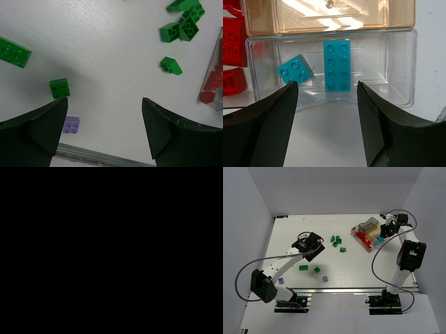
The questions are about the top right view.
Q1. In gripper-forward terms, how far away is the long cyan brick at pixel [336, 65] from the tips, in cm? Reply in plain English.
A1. Along the tool axis, the long cyan brick at pixel [336, 65] sits beyond the tool tip by 5.2 cm.

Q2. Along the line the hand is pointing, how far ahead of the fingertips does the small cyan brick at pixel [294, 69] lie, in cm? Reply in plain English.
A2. Only counting the approach direction, the small cyan brick at pixel [294, 69] is forward of the fingertip plane by 5.0 cm.

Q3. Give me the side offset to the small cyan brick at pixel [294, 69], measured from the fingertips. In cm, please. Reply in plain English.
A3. The off-center distance of the small cyan brick at pixel [294, 69] from the gripper centerline is 4.2 cm left.

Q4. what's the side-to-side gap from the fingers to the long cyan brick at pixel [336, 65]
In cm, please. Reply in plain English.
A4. Lining my fingers up with the long cyan brick at pixel [336, 65] takes a sideways move of 0.9 cm right.

